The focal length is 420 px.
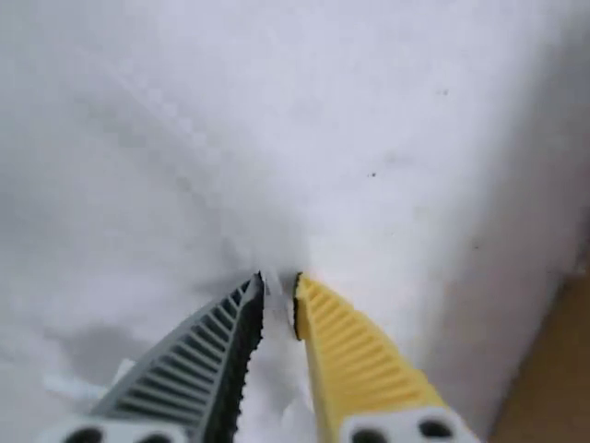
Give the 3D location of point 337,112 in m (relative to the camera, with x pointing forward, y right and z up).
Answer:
(0.121, 0.013, 0.033)

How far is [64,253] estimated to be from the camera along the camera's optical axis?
136 mm

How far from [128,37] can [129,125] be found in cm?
2.4

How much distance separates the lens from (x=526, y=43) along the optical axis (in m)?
0.115

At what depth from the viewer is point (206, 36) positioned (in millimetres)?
115

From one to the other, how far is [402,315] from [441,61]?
80 millimetres

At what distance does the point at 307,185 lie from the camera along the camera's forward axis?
128mm

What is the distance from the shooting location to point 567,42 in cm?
11.5

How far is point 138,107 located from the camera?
0.398ft

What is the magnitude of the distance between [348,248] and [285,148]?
1.49 inches

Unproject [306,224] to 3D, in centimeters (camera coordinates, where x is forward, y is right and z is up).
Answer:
(13.2, 0.4, 0.0)

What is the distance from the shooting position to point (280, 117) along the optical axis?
0.399ft

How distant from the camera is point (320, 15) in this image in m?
0.113

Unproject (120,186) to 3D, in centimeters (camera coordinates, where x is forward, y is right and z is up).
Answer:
(12.9, -5.4, 1.2)

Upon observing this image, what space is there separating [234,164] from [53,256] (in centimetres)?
6.7

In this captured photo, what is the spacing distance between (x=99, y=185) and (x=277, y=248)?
5.9 cm

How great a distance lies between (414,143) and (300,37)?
0.044m

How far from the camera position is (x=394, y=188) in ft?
0.421
